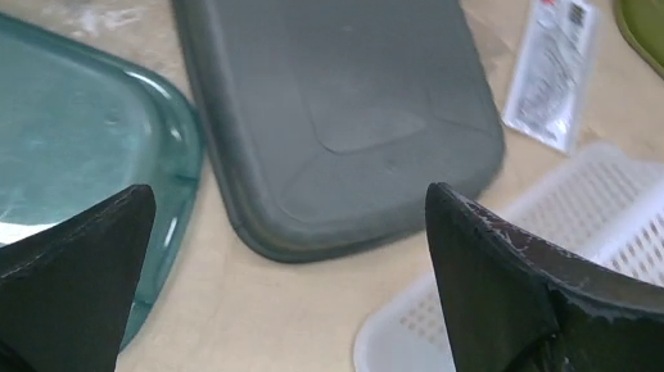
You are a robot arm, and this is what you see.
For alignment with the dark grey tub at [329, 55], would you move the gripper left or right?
right
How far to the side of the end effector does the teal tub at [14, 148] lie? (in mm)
left by 227mm
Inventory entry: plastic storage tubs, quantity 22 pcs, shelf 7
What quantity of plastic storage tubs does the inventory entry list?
22 pcs
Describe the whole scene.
Several plastic containers sit on a light beige surface, including a teal one, a dark grey one and a white one with small holes. A flat, pale packet-like item lies near the top right, beside the edge of a green object. Two dark gripper fingers reach in from the lower left and lower right.
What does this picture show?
It shows several plastic tubs or trays on a pale surface, seen between the two dark fingers of a gripper.
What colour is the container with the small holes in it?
The container with holes is white.
